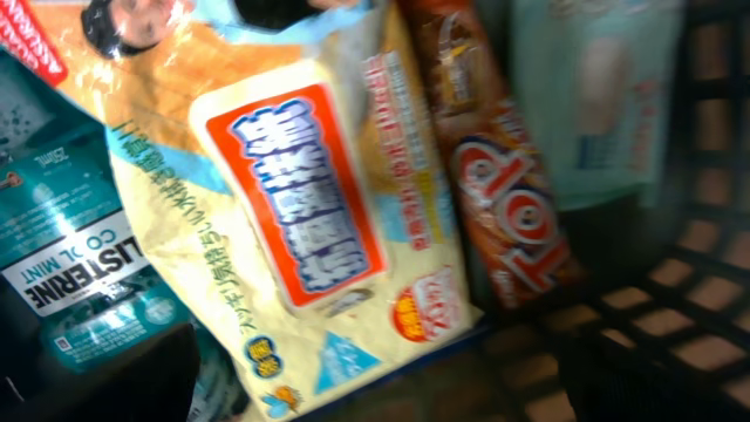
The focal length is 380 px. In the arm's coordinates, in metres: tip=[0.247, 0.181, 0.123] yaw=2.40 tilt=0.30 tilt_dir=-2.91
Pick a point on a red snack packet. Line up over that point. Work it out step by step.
Red snack packet: pixel (490, 154)
Where the gripper would land: (347, 259)
Offset right in the image ≈ 0.071 m
Offset up in the image ≈ 0.043 m
Image right, in the arm's axes = (cos(yaw), sin(yaw)) = (cos(2.40), sin(2.40)) = (-0.737, 0.675)
Image up, in the arm's axes = (-sin(yaw), cos(yaw)) = (-0.675, -0.737)
Move = offset right · image right + offset up · image up = 0.071 · (-0.737, 0.675) + 0.043 · (-0.675, -0.737) = (-0.081, 0.016) m
New position = tip + move = (0.247, 0.181) + (-0.081, 0.016) = (0.166, 0.197) m
Distance to move = √((-0.081)² + 0.016²) = 0.083 m
Lined up to begin with (within 0.02 m)? 0.083 ≥ 0.02, so no
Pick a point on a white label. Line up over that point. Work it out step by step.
White label: pixel (72, 271)
Where the gripper would land: (347, 259)
Offset right in the image ≈ -0.111 m
Offset up in the image ≈ -0.004 m
Image right, in the arm's axes = (cos(yaw), sin(yaw)) = (cos(2.40), sin(2.40)) = (-0.737, 0.675)
Image up, in the arm's axes = (-sin(yaw), cos(yaw)) = (-0.675, -0.737)
Move = offset right · image right + offset up · image up = -0.111 · (-0.737, 0.675) + (-0.004) · (-0.675, -0.737) = (0.085, -0.072) m
New position = tip + move = (0.247, 0.181) + (0.085, -0.072) = (0.332, 0.109) m
Distance to move = √(0.085² + (-0.072)²) = 0.111 m
Lined up to begin with (within 0.02 m)? 0.111 ≥ 0.02, so no
